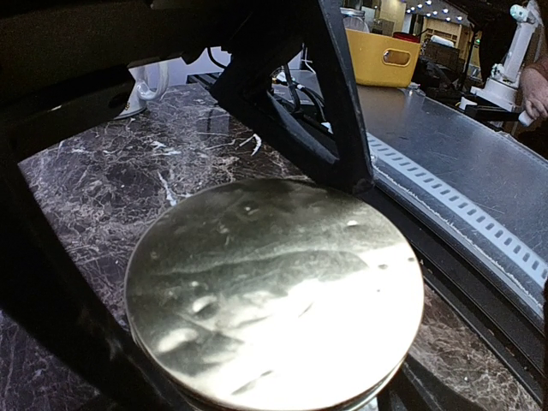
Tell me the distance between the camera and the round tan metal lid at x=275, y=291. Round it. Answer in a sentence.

The camera is 3 inches from the round tan metal lid at x=275, y=291.

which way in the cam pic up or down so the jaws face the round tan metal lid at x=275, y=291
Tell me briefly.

Direction: up.

